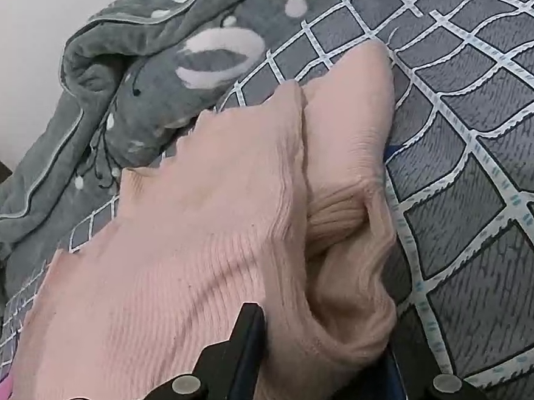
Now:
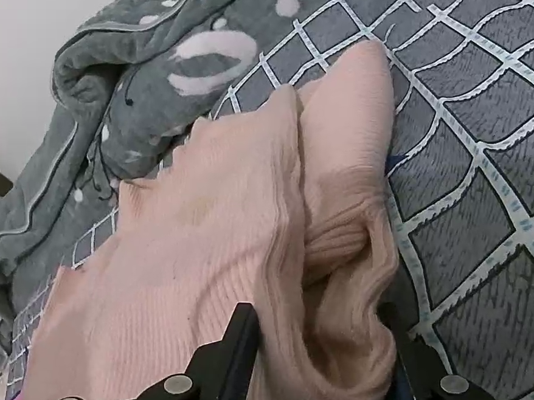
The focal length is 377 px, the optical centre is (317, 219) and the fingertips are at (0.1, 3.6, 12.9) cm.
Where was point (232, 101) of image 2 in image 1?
[238, 95]
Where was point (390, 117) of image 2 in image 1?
[389, 110]
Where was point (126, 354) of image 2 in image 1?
[122, 334]
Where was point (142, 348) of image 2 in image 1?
[140, 327]
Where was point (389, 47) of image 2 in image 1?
[391, 48]
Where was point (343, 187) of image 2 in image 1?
[343, 171]
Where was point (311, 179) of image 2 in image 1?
[313, 163]
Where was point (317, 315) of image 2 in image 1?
[318, 284]
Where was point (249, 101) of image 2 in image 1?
[254, 96]
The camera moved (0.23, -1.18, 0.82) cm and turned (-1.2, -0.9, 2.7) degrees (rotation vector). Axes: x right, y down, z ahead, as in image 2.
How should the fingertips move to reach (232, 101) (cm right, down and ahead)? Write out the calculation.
Match in image 1: (238, 95)
Lens distortion: small
Corrected for the turn = (238, 95) rotated by (1.2, 0.9, -2.7) degrees = (238, 90)
Disparity in y = 90 - 101 = -11 px
Pixels from centre = 90 - 219 = -129 px
Depth = (focal length * move down - pixels from centre * move ahead) / disparity = (377 * (-1.18) - (-129) * 0.82) / (-11) = (-444.86 - (-105.78)) / (-11) = -339.08 / (-11) = 30.8 cm
Right of the camera ≈ -7.3 cm
Down from the camera ≈ -10.2 cm
From the fingertips = (right, down, depth) - fingertips = (-7.3, -10.2, 30.8) - (0.1, 3.6, 12.9) = (-7.4, -13.8, 17.9) cm
Between the fingers? no
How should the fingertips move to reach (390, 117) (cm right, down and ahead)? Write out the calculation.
Match in image 1: (389, 110)
Lens distortion: too large to triangulate
Depth ≈ 16.6 cm
Right of the camera ≈ 3.4 cm
Down from the camera ≈ -4.7 cm
From the fingertips = (right, down, depth) - fingertips = (3.4, -4.7, 16.6) - (0.1, 3.6, 12.9) = (3.3, -8.3, 3.7) cm
Between the fingers? no
